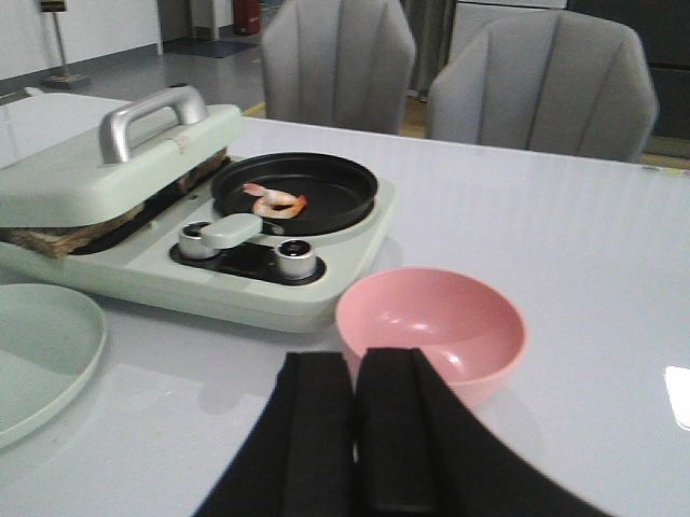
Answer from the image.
* **sensor-to-spot at pixel 552,234 distance:** 611 millimeters.
* **the spot at pixel 409,281-the spot at pixel 320,158 closer to camera:** The spot at pixel 409,281.
* **estimated depth of the spot at pixel 187,388:** 389 millimeters.
* **3D dist the spot at pixel 187,388 to the spot at pixel 320,158:** 295 millimeters.
